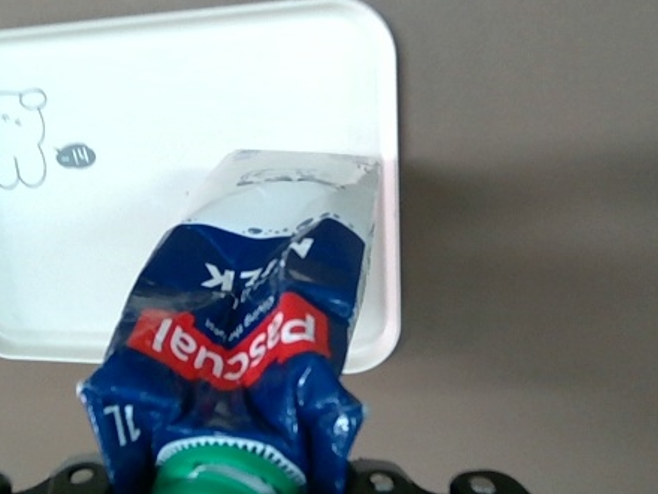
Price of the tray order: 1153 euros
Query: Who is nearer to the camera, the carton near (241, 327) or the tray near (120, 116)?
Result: The carton
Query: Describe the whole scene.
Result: A crumpled blue and white carton with a red label and a green cap is seen upside down, partly over a white tray. The tray has a small cartoon drawing on it and rests on a plain brownish-grey surface. Black parts, probably of the gripper, show along the bottom edge.
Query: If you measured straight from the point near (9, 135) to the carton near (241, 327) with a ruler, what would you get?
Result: Roughly 30.7 centimeters
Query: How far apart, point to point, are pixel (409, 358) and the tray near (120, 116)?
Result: Roughly 23.5 centimeters
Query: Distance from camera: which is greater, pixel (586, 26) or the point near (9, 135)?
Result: The point near (9, 135)
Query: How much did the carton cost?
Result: Can't tell from the photo.
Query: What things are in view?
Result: A carton, a tray and black gripper parts.
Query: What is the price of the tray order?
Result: 1153 euros
